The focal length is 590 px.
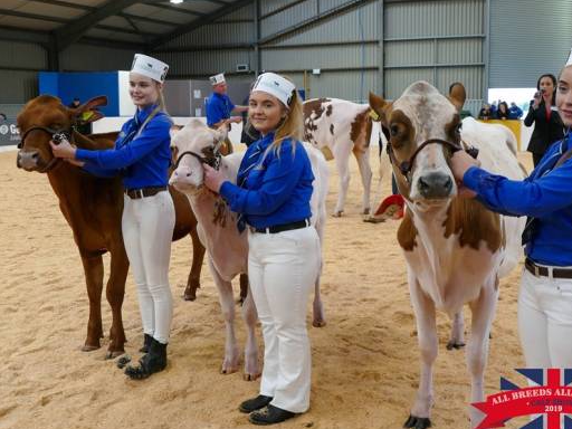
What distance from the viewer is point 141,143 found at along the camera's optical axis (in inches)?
135

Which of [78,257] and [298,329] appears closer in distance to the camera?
[298,329]

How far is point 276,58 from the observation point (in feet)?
85.0

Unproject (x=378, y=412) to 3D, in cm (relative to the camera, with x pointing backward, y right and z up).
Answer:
(-318, 50, -107)

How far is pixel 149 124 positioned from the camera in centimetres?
348

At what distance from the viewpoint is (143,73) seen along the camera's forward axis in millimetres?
3531

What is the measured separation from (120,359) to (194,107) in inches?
803

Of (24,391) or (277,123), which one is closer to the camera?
(277,123)

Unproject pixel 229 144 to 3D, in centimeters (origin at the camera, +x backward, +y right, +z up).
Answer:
(-391, -37, 47)

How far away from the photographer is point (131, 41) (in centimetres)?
2817

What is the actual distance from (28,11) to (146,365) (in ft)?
71.3

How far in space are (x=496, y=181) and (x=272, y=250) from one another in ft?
4.23

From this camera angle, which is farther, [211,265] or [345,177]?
[345,177]

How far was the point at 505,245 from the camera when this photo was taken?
3.00 meters

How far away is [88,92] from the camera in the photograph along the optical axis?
76.6 feet

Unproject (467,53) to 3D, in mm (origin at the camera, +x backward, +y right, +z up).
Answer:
(-22076, 6958, 6189)

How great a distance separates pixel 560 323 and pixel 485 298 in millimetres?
877

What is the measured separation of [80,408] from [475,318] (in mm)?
2205

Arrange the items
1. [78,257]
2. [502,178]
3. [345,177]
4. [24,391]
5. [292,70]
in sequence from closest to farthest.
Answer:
[502,178] < [24,391] < [78,257] < [345,177] < [292,70]

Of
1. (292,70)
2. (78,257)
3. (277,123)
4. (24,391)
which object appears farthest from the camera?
(292,70)

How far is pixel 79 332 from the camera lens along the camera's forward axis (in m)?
4.47

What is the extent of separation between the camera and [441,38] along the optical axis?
878 inches

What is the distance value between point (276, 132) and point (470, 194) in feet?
3.87
